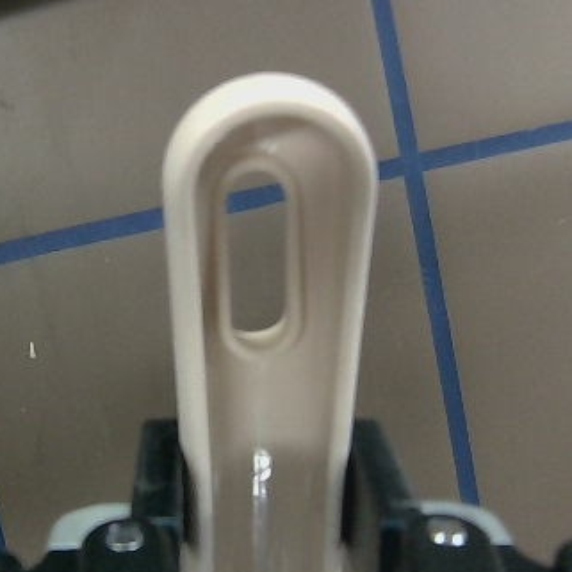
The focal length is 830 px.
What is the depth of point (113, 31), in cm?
38.4
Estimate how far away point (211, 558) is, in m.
0.155
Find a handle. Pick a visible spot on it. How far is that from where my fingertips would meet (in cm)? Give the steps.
Where the fingertips would meet: at (265, 456), depth ~ 15.9 cm
Handle: at (264, 394), depth ~ 15.2 cm
Forward = object depth - fingertip depth = 15.2 - 15.9 = -0.7 cm
Right of the fingertips ~ -0.1 cm
Down from the fingertips ~ -1.3 cm
Straight-line distance = sqrt(forward**2 + right**2 + down**2) = sqrt((-0.7)**2 + (-0.1)**2 + (-1.3)**2) = 1.5 cm
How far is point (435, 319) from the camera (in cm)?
42.1
